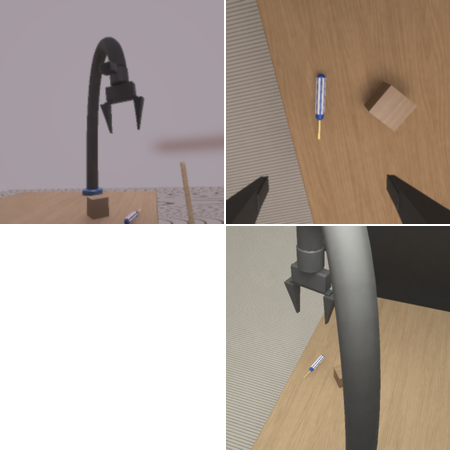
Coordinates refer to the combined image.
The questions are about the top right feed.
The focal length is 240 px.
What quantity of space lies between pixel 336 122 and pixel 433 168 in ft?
0.574

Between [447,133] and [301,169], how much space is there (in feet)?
0.778

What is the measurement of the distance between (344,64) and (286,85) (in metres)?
0.092

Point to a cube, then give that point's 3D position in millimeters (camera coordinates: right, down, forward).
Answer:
[389,106], at (68, -8, 321)

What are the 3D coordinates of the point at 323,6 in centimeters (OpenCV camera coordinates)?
(-2.1, -14.8, 33.0)

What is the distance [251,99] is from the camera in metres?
1.011

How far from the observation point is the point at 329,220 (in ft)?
1.348

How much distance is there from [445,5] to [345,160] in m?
0.268

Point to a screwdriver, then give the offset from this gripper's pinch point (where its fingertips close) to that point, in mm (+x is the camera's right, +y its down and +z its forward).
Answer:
(320,99), offset (-19, -64, 191)

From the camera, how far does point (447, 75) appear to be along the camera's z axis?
36.1 cm

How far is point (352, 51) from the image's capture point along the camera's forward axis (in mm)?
347

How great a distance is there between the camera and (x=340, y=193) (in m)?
0.400

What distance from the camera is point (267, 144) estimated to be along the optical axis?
106.3 centimetres

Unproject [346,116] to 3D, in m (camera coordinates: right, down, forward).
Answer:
(0.013, 0.007, 0.369)

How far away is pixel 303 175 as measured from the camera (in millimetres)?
389

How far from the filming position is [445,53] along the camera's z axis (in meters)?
0.353
